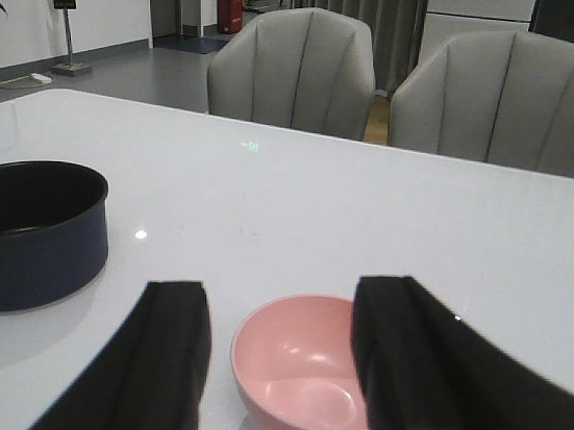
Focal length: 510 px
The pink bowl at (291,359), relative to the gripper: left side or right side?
right
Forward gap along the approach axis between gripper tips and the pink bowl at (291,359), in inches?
9 inches
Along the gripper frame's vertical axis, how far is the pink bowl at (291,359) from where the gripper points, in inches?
down by 8 inches
